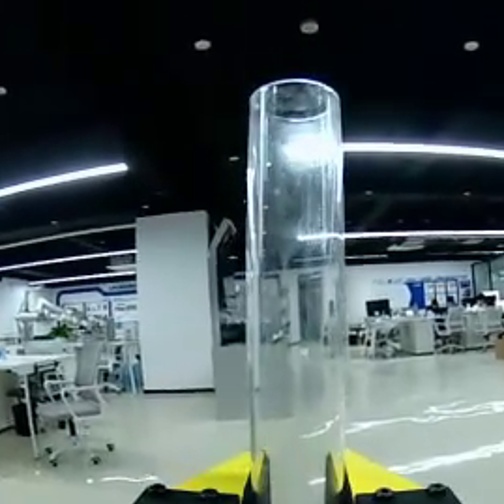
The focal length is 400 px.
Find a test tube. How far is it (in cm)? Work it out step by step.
Location: (293, 173)
Edge pixels: (252, 410), (343, 410)
Apparent span = 343 − 252 = 91 px
Real span ≈ 2.1 cm
Depth = focal length × real span / apparent span = 400 × 2.1 / 91 = 9.2 cm
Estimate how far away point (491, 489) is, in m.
1.899
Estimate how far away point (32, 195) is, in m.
3.827
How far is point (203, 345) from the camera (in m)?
4.828
